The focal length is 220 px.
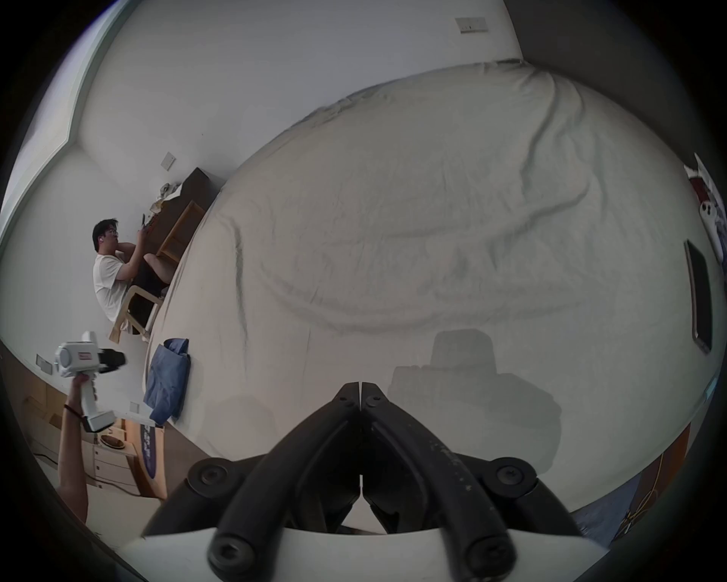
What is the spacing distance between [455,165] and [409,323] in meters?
0.250

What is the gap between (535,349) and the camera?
13.8 cm

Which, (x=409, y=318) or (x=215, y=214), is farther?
(x=215, y=214)

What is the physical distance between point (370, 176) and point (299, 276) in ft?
0.702

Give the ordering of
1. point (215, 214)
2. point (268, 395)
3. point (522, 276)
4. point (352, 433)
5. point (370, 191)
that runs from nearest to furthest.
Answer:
point (352, 433), point (522, 276), point (268, 395), point (370, 191), point (215, 214)

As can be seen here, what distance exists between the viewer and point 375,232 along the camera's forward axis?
0.272 m

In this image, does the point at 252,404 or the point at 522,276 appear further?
the point at 252,404

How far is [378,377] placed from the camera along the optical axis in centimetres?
18.8

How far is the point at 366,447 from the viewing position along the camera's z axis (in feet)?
0.265

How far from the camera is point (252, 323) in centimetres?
29.8

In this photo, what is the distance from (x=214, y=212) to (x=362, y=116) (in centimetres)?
78.3

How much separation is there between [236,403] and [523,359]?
347mm

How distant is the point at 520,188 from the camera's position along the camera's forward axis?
0.673 feet

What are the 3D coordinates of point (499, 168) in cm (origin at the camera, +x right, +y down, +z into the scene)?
(19.3, -17.5, 23.3)

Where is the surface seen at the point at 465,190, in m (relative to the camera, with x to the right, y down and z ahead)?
(0.133, -0.132, 0.241)

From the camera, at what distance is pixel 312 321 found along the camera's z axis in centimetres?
24.9

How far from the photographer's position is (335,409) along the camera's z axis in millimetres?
79

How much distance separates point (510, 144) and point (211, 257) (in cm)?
75.7

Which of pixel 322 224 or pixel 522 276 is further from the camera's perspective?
pixel 322 224

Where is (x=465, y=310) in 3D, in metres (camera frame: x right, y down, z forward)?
(0.092, 0.017, 0.180)

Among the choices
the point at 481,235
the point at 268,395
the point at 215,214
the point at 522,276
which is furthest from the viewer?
the point at 215,214

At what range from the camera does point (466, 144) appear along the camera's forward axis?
0.283 m

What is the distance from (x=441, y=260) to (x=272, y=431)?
27.3 cm
